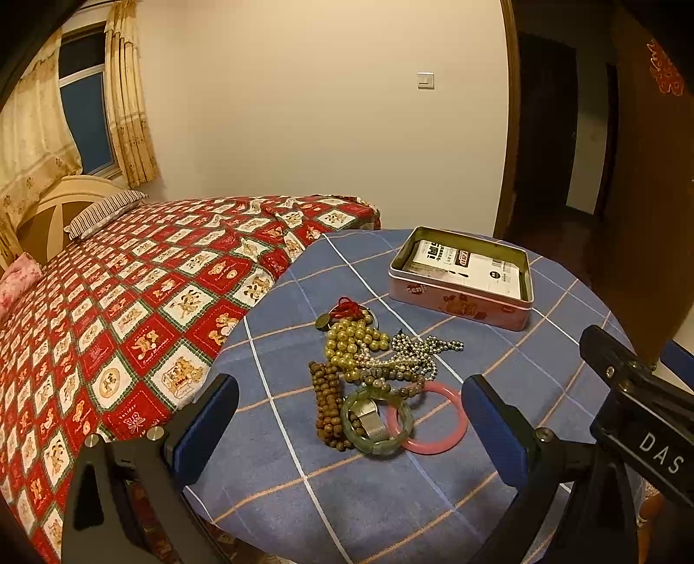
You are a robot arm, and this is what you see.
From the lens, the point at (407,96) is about 1075 mm away.
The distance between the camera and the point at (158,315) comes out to 353 mm.
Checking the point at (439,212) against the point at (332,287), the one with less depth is the point at (332,287).
